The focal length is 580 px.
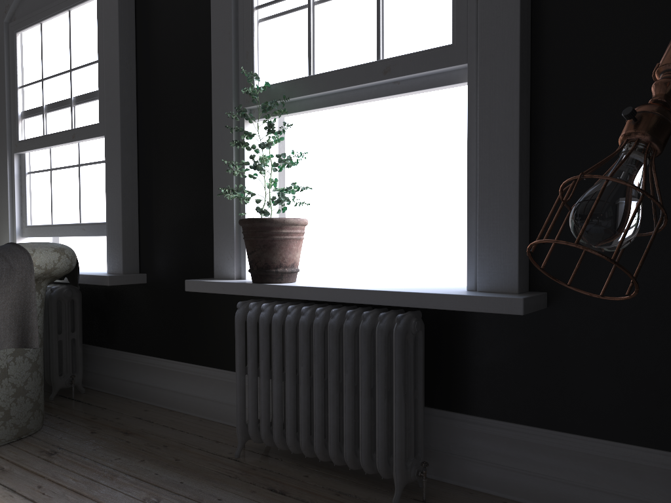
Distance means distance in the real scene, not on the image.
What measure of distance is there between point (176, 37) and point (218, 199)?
1.23 m

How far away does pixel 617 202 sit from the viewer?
906 millimetres

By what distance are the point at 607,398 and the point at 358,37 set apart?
6.59 feet

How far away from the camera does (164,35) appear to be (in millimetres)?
3908

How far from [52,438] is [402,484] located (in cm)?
211

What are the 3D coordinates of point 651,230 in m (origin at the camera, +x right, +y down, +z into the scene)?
(1.21, -0.13, 2.22)

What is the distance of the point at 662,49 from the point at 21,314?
3217 mm

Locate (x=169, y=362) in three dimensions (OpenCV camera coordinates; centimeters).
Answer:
(-114, 68, 397)

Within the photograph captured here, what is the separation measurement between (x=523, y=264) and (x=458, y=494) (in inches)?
41.9

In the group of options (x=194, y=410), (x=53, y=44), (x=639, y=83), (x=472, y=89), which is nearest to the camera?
(x=639, y=83)

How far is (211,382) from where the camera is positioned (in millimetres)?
3702

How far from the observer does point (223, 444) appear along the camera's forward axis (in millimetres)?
3247

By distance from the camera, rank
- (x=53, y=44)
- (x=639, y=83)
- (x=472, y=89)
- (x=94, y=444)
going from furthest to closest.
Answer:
(x=53, y=44), (x=94, y=444), (x=472, y=89), (x=639, y=83)

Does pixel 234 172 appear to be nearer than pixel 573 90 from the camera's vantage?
No

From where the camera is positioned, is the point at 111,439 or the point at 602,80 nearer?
the point at 602,80

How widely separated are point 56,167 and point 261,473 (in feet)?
10.6

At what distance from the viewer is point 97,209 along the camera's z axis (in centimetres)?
439

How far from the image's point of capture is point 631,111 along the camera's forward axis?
3.14 feet

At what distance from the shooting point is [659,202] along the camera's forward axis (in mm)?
883

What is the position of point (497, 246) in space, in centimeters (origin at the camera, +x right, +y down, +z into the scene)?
(68, -7, 243)

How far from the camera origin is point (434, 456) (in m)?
2.76

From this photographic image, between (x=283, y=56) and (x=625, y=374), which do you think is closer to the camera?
(x=625, y=374)

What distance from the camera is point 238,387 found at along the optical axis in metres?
3.04
